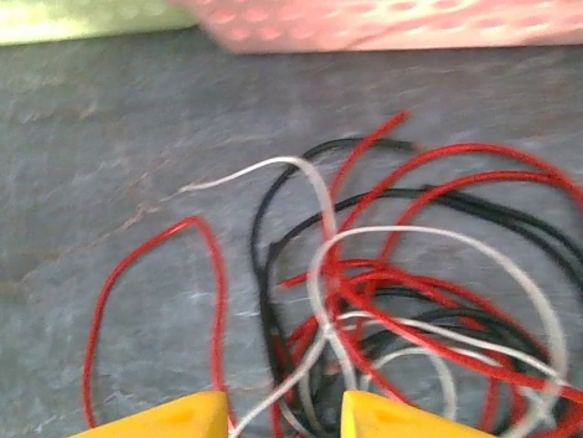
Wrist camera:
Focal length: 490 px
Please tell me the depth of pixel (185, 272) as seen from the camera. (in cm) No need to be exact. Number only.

23

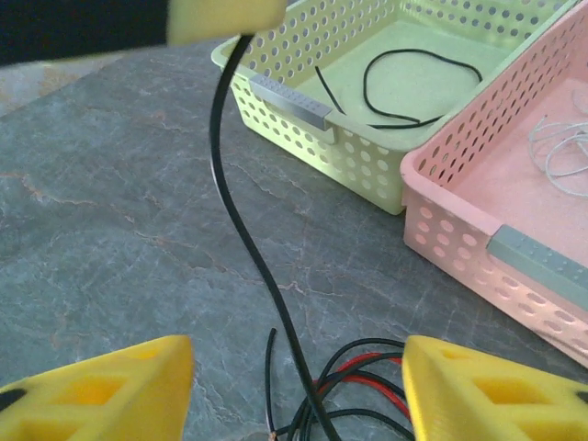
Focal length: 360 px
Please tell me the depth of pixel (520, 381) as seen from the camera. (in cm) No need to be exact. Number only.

7

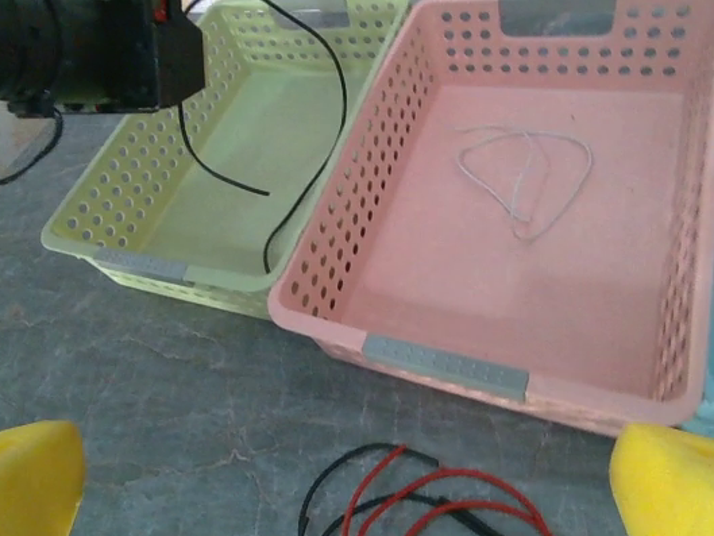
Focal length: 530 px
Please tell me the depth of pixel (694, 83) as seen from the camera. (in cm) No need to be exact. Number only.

36

